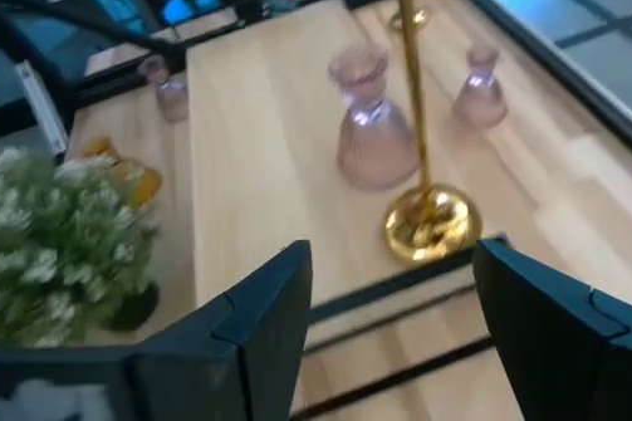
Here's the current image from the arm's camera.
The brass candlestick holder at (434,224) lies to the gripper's right.
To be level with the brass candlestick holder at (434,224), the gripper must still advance 5.4 inches.
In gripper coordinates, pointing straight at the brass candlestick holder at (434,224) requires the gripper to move down.
